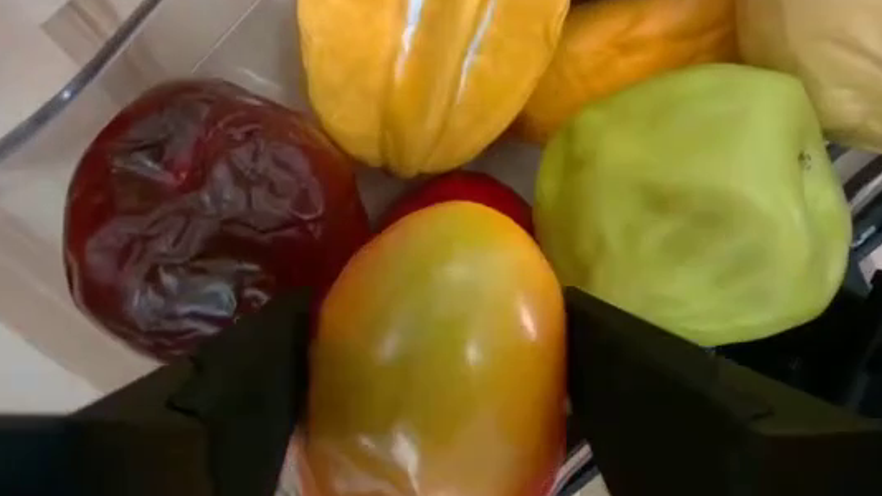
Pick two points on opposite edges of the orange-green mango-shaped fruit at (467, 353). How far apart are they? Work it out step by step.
Real size ≈ 4.4 cm
Edge pixels: (309, 353), (565, 353)
Size in the image = 565 - 309 = 256 px
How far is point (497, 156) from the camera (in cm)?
19.4
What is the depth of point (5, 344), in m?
0.198
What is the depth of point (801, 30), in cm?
12.5
